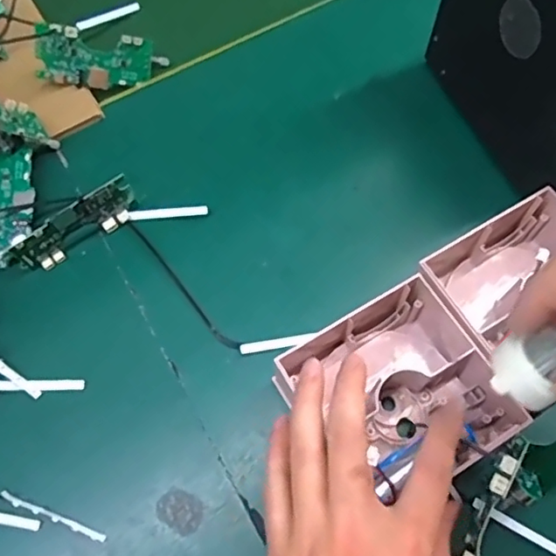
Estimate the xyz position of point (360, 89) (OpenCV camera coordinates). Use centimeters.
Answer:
(6.4, -14.6, 44.1)

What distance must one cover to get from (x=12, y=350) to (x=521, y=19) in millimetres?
368

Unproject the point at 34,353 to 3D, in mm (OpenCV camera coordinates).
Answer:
(-155, 48, 363)

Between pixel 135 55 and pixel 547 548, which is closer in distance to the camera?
pixel 547 548

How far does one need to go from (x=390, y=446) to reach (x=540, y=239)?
17.3 cm

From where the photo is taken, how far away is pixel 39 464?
1.093 feet

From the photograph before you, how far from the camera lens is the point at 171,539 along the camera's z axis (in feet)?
1.05

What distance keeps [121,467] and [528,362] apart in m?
0.23

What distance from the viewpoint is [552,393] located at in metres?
0.23

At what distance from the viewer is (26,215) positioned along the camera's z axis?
0.39m

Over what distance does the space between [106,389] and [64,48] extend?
0.855 feet

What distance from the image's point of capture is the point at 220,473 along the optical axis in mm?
334

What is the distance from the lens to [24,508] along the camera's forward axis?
12.64 inches

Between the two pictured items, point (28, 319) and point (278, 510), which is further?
point (28, 319)

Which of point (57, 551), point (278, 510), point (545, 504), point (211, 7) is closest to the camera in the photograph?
point (278, 510)

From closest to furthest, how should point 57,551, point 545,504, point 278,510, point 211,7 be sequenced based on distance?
point 278,510 → point 57,551 → point 545,504 → point 211,7

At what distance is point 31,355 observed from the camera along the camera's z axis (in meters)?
0.36

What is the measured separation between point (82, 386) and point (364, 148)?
0.847 feet

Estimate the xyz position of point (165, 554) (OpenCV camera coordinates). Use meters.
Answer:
(-0.063, 0.155, 0.318)

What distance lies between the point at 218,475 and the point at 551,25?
315 mm

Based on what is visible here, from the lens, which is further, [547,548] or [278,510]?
[547,548]

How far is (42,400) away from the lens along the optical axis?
1.144 ft

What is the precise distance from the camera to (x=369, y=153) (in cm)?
42.3
